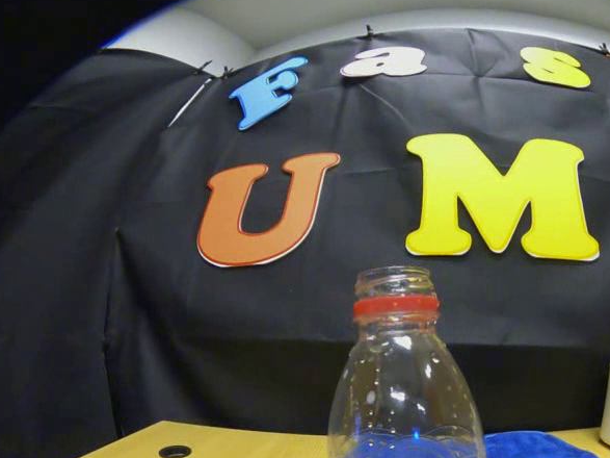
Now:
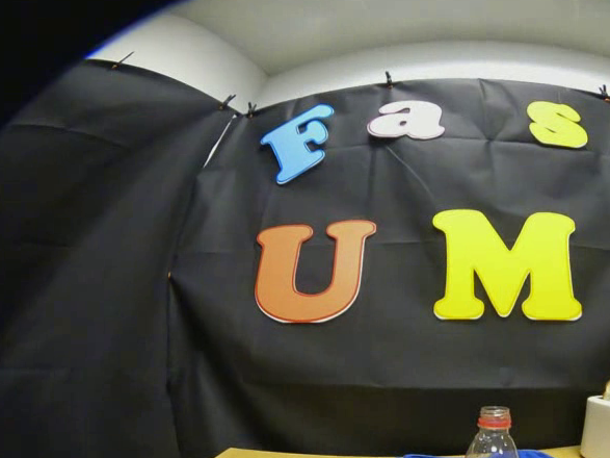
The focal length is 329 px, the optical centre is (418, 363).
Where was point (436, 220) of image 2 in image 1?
[412, 144]
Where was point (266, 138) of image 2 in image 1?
[235, 92]
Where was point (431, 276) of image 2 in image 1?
[404, 205]
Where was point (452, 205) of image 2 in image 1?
[432, 131]
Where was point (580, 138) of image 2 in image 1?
[582, 80]
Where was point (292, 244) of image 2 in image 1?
[244, 183]
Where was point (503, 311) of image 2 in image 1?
[496, 246]
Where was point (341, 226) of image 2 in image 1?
[300, 160]
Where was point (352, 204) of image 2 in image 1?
[316, 139]
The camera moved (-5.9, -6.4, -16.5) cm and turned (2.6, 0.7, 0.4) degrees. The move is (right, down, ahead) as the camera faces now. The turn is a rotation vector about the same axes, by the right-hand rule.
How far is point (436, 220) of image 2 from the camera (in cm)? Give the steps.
Same point in image 1: (412, 144)
Lens distortion: too large to triangulate
Depth ~ 64.7 cm
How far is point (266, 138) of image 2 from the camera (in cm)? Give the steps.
Same point in image 1: (235, 92)
Lens distortion: too large to triangulate
Depth ~ 65.2 cm
